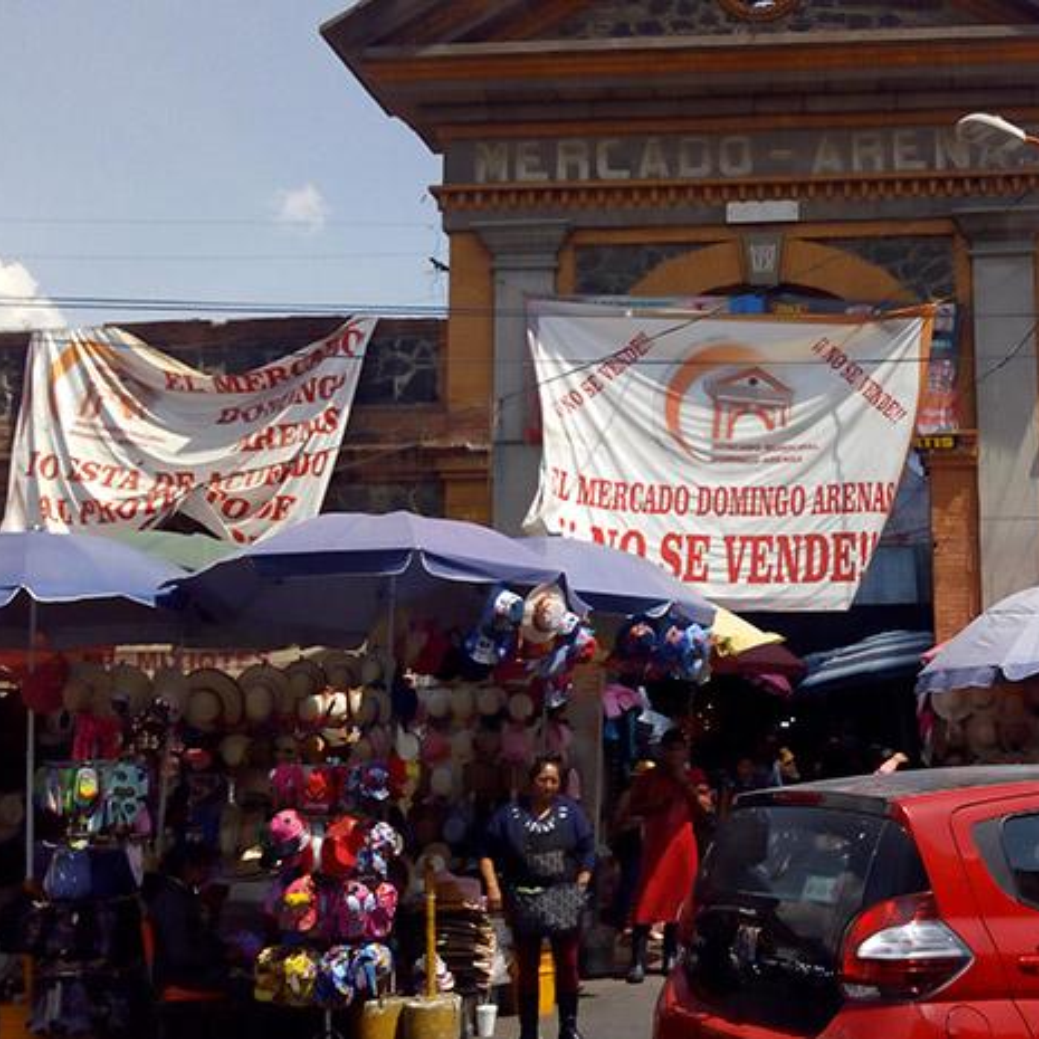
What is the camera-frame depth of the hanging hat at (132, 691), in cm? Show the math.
Edge pixels: (132, 665), (132, 713)
Actual size parallel to the image plane ≈ 31.3 cm
Apparent size = 713 - 665 = 48 px
Focal length ≈ 1570 px
Depth = focal length * actual size / apparent size = 1570 * 31.3 / 48 = 1023.8 cm
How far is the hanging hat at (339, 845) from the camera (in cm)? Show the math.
Edge pixels: (350, 814), (333, 877)
Actual size parallel to the image plane ≈ 34.1 cm
Apparent size = sqrt((350 - 333)^2 + (877 - 814)^2) = 65 px
Depth = focal length * actual size / apparent size = 1570 * 34.1 / 65 = 823.6 cm
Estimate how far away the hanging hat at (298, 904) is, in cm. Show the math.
Edge pixels: (300, 875), (300, 934)
Actual size parallel to the image plane ≈ 30.4 cm
Apparent size = 934 - 875 = 59 px
Depth = focal length * actual size / apparent size = 1570 * 30.4 / 59 = 808.9 cm
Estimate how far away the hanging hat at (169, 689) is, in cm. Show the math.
Edge pixels: (180, 668), (173, 716)
Actual size parallel to the image plane ≈ 32.3 cm
Apparent size = sqrt((180 - 173)^2 + (716 - 668)^2) = 49 px
Depth = focal length * actual size / apparent size = 1570 * 32.3 / 49 = 1034.9 cm
